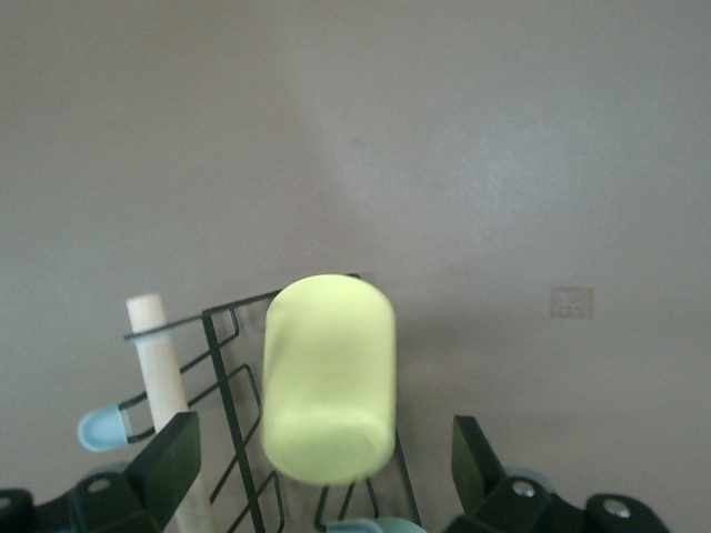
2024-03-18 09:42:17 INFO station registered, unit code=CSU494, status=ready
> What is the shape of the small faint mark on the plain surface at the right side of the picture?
Roughly rectangular.
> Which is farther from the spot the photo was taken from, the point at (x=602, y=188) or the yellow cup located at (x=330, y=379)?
point at (x=602, y=188)
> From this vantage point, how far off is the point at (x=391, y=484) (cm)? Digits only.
33.8
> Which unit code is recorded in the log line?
The recorded unit code is CSU494.
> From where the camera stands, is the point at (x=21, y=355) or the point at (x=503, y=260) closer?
point at (x=503, y=260)
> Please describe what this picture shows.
The picture shows a pale yellow cup-like object on a dark wire rack, with a white rod and light blue pieces nearby, two black gripper fingers at the lower edge, and a plain greyish surface behind.
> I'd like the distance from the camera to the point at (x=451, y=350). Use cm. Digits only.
32.8
